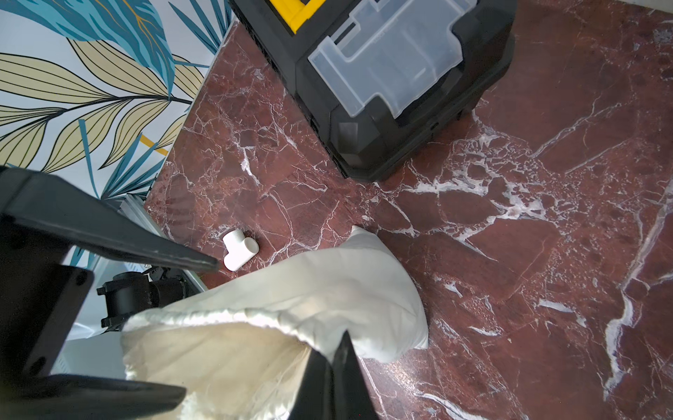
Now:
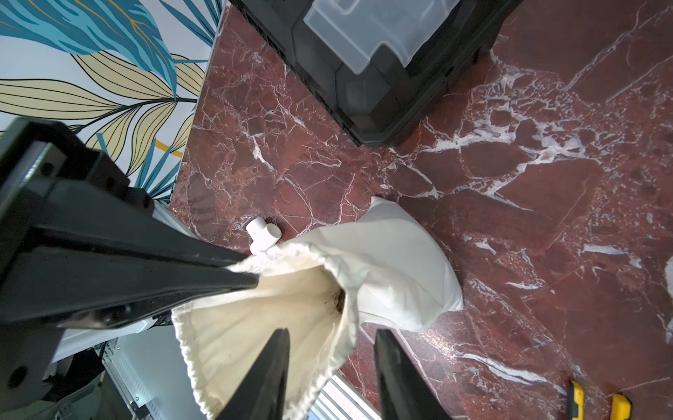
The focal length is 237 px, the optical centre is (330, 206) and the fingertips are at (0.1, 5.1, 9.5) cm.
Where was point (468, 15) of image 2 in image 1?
[454, 83]
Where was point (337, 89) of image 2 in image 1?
[331, 126]
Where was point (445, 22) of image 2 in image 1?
[434, 86]
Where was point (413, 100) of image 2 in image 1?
[400, 146]
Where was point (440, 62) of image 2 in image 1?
[427, 117]
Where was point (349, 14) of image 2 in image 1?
[350, 62]
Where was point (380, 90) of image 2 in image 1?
[371, 135]
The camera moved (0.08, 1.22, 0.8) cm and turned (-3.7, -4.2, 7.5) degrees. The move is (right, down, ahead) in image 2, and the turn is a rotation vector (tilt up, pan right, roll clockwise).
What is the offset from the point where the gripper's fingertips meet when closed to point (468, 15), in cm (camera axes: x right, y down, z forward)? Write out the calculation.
Same point in image 1: (454, 83)
Lens distortion: small, but non-square pixels can throw off triangulation
Depth by eye ~ 20.0 cm
Right of the camera ~ 11.7 cm
Down from the camera ~ -15.1 cm
Offset = (right, down, depth) - fingertips = (11.7, -15.1, 20.0) - (0.1, 5.1, 9.5) = (11.6, -20.2, 10.5) cm
Between the fingers? no
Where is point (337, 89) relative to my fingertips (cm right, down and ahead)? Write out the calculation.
Same point in image 1: (331, 126)
Lens distortion: small, but non-square pixels can throw off triangulation
Depth by eye ~ 22.0 cm
Right of the camera ~ 0.6 cm
Down from the camera ~ -10.2 cm
Offset = (right, down, depth) - fingertips = (0.6, -10.2, 22.0) - (0.1, 5.1, 9.5) = (0.5, -15.3, 12.5) cm
Between the fingers? no
